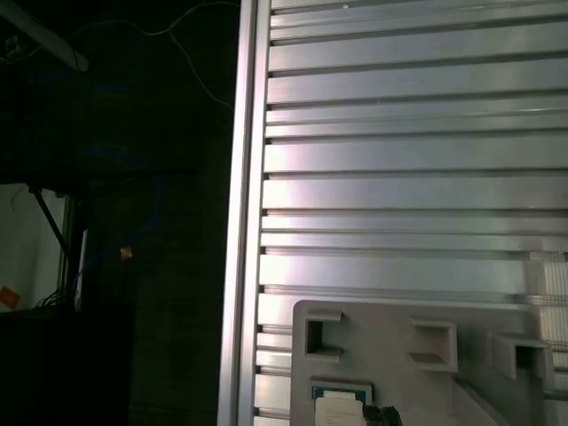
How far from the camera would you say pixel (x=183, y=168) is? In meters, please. Somewhere near 1.27 m.
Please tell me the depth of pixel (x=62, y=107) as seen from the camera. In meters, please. Looks like 1.33 m.
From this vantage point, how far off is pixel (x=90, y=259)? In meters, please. Pixel (x=90, y=259) sits about 1.27 m away.
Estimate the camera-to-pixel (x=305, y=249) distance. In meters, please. Pixel (x=305, y=249) sits about 0.35 m away.
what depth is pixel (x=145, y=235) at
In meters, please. Pixel (x=145, y=235) sits about 1.26 m away.
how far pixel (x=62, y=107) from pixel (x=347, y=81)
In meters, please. Looks like 1.36 m.
